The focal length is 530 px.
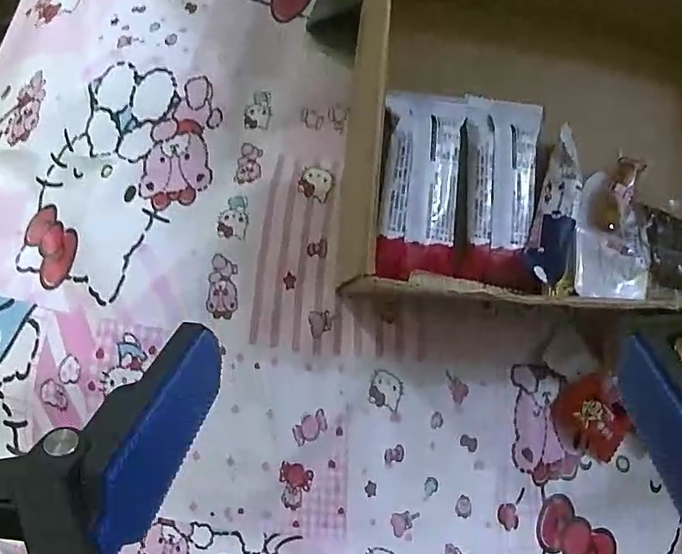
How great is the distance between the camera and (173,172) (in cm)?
25.9

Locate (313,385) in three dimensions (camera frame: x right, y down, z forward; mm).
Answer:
(-13, 49, 236)

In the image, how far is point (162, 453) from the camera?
9.2 cm

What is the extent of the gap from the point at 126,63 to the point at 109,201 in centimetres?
8.9

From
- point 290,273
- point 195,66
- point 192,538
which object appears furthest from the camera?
point 195,66

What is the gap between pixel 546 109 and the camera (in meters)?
0.28

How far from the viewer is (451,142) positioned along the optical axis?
257 millimetres

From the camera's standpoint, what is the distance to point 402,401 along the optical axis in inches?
9.44

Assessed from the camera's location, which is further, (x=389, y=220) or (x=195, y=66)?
(x=195, y=66)

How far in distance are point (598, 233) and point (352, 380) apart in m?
0.15

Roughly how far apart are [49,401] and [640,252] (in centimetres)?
30.4

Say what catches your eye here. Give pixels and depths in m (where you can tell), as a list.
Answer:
- clear-wrapped snack (612, 228)
- pink cartoon-print tablecloth (259, 288): 0.246 m

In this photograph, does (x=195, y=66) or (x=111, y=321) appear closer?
(x=111, y=321)

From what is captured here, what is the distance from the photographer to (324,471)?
225 mm

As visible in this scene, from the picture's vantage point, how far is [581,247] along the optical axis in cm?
25.4

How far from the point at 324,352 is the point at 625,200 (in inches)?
6.86

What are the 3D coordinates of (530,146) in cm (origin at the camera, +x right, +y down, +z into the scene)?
(9.9, -6.8, 26.0)

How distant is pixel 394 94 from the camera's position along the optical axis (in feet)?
0.85
